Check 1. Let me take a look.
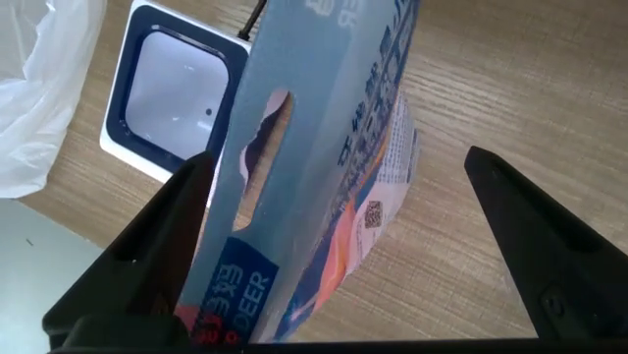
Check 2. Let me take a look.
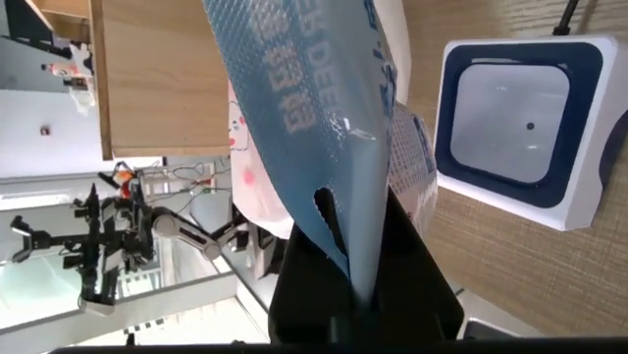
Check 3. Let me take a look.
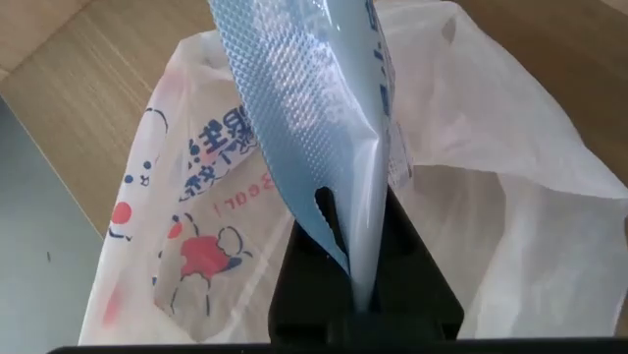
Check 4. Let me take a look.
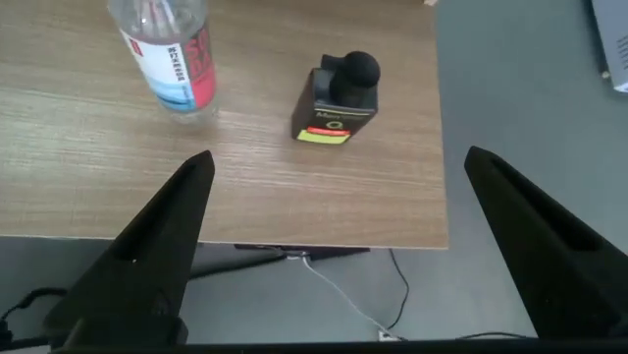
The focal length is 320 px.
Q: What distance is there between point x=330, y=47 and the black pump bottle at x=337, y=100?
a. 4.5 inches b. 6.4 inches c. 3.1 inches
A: b.
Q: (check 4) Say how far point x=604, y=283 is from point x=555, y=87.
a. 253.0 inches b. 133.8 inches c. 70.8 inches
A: c.
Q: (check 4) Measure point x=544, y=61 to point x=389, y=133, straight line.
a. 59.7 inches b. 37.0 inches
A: a.
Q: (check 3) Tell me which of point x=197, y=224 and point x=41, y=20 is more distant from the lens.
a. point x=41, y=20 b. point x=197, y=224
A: a.
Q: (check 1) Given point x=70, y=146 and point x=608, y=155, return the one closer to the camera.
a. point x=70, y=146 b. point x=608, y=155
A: b.
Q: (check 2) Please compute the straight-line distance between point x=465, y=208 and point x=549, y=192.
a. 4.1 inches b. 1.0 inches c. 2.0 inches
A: a.
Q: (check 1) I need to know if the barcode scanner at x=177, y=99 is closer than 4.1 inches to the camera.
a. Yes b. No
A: b.
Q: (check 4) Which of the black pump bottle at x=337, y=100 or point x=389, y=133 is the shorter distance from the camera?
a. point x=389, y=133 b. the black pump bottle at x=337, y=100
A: b.
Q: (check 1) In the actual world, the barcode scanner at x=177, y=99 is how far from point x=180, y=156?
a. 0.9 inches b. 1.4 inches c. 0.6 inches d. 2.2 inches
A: b.
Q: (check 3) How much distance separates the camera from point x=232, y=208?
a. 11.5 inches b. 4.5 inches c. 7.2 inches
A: a.
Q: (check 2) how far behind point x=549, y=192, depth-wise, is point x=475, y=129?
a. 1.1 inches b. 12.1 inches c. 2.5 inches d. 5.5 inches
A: a.
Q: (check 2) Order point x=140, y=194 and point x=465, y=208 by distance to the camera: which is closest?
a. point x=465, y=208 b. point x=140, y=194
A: a.
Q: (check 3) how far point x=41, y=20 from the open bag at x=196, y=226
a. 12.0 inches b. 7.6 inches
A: a.
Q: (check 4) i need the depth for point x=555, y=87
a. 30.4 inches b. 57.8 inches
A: b.
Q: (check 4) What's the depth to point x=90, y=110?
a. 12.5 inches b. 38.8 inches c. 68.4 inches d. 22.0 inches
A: a.
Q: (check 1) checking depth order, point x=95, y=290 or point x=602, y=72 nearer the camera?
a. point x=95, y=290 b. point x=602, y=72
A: a.
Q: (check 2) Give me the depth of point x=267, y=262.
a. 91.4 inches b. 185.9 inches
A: a.
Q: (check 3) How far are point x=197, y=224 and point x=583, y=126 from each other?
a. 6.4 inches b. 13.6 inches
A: b.
